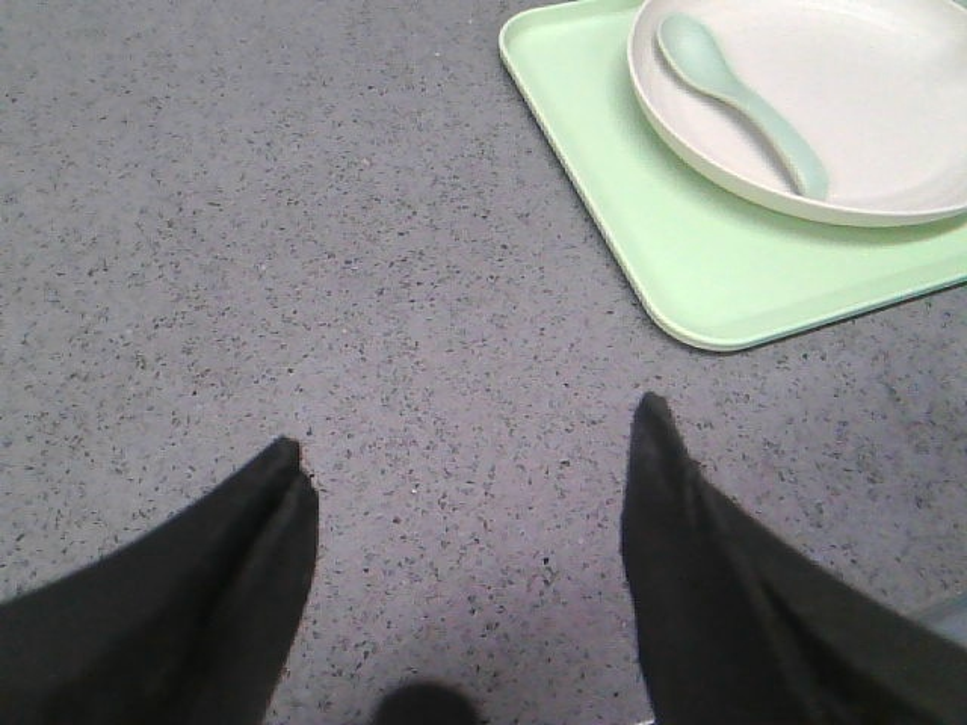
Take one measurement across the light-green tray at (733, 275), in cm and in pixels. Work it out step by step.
Real size ≈ 23.4 cm
Edge pixels: (509, 70), (868, 310)
Apparent size = √((868 − 509)² + (310 − 70)²) = 432 px
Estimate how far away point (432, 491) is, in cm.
29.7
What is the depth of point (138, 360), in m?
0.33
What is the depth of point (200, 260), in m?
0.36
